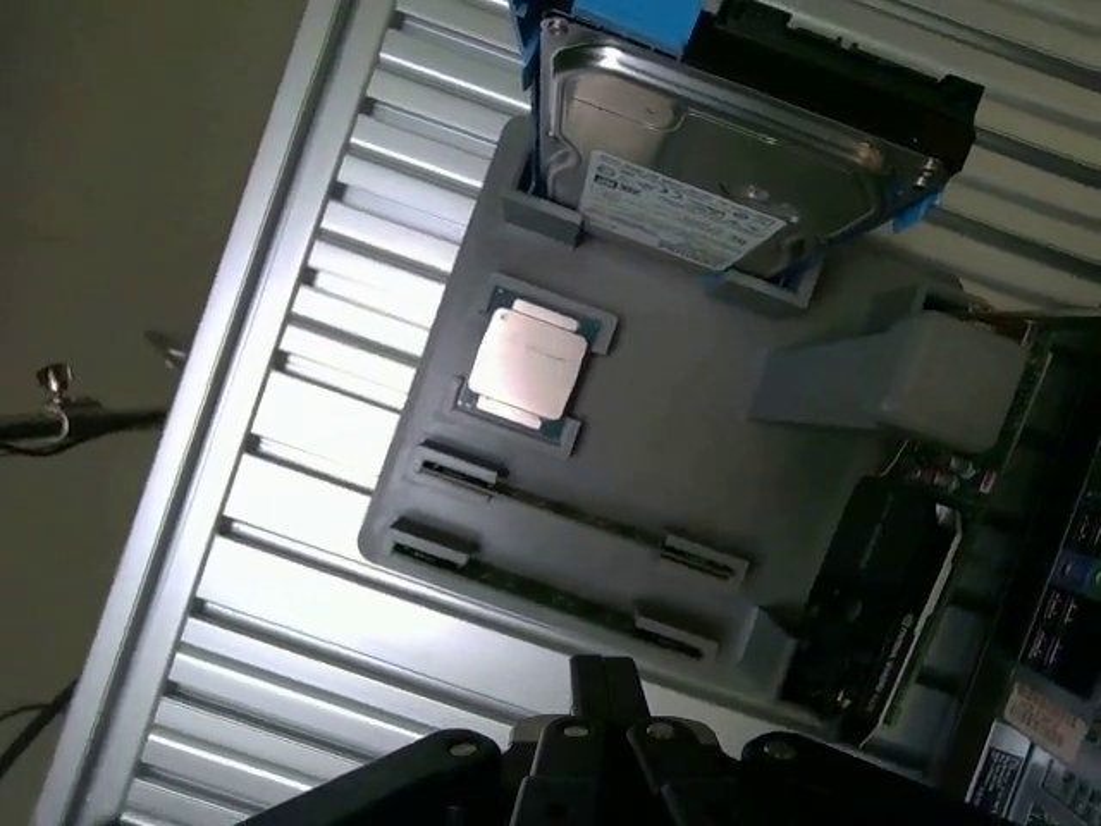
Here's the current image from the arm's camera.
Someone says the hard drive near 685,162 is farther from the camera than the square silver processor chip near 534,348. Are they right?
no
Would the hard drive need a longer hook than the square silver processor chip near 534,348 to pull it in to the camera?
no
